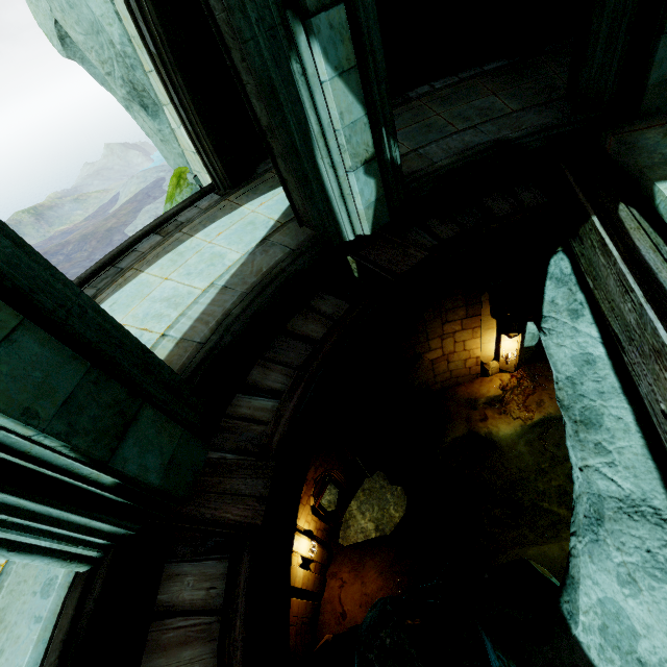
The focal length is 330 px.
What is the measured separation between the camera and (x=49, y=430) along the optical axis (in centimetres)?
161

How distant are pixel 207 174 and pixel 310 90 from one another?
432 cm

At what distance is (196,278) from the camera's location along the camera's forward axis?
436 centimetres

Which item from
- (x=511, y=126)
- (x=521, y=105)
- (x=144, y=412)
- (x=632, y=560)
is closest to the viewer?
(x=144, y=412)

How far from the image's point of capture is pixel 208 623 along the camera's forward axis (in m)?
2.28

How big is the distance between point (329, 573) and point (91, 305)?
13797 millimetres

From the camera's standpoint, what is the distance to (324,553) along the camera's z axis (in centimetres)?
1222

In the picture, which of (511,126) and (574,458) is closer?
(574,458)

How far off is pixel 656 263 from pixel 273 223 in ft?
13.5

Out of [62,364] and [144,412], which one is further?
[144,412]

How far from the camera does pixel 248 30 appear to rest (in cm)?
254

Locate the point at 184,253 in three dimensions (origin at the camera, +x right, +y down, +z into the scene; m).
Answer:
(-2.21, -1.19, 4.97)

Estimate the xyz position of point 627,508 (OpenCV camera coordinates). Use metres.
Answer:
(2.67, 1.58, 3.03)

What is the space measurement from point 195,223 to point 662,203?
5914mm

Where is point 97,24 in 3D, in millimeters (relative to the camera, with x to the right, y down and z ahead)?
(-4020, -5263, 5680)

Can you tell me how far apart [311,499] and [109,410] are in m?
10.8

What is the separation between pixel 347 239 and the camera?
3.91m

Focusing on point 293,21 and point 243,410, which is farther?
point 243,410

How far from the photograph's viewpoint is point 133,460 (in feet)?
6.58

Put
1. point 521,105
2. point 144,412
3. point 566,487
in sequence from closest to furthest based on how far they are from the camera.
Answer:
point 144,412 < point 521,105 < point 566,487

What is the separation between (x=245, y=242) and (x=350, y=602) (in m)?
12.4

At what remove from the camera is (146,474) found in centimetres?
208

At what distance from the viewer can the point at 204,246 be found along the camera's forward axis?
16.1 feet
